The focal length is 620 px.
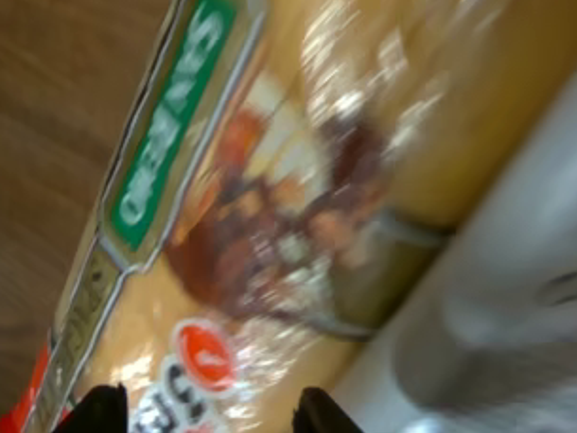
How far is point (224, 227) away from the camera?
0.14 m

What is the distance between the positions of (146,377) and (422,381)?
79mm

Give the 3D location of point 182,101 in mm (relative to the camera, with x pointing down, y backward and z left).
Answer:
(-25, -133, 23)

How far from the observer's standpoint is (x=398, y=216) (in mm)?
119

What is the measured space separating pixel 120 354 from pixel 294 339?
5.5 cm

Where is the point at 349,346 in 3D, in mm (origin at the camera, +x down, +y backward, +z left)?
(27, -131, -12)

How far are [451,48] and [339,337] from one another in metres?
0.06

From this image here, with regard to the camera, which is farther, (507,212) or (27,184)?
(27,184)

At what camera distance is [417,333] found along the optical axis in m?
0.11

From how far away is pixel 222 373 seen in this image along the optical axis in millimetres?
147

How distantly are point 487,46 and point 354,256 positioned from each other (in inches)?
1.79

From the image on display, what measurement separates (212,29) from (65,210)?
115mm

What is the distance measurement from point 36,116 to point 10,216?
0.158 ft

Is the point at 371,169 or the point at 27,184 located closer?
the point at 371,169

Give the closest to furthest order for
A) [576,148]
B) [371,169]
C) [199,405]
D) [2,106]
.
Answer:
[576,148] < [371,169] < [199,405] < [2,106]

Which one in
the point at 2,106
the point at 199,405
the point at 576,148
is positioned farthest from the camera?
the point at 2,106

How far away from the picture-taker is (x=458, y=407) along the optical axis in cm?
10.6

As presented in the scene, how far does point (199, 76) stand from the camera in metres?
0.13

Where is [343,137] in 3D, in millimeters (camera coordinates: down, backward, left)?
(-15, -117, -10)

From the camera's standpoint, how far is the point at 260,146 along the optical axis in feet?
0.41

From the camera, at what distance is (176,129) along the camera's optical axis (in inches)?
5.34

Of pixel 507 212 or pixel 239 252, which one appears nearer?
pixel 507 212

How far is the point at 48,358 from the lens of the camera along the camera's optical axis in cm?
18.9
